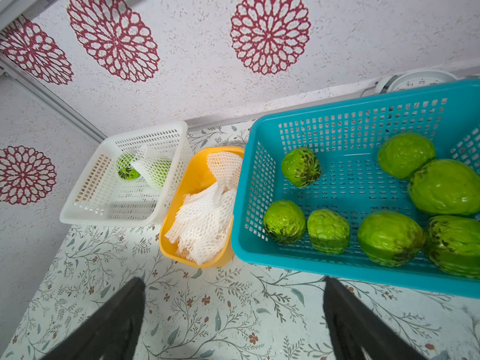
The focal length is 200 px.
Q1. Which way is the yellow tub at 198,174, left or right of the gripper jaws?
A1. left

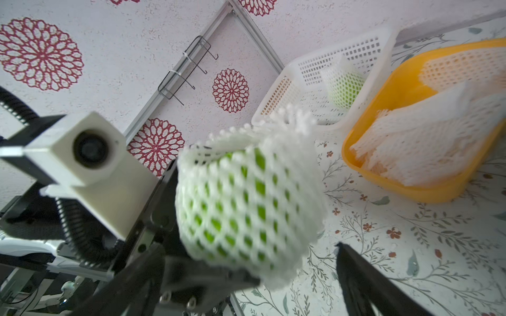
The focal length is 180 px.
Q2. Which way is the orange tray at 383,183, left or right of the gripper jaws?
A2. right

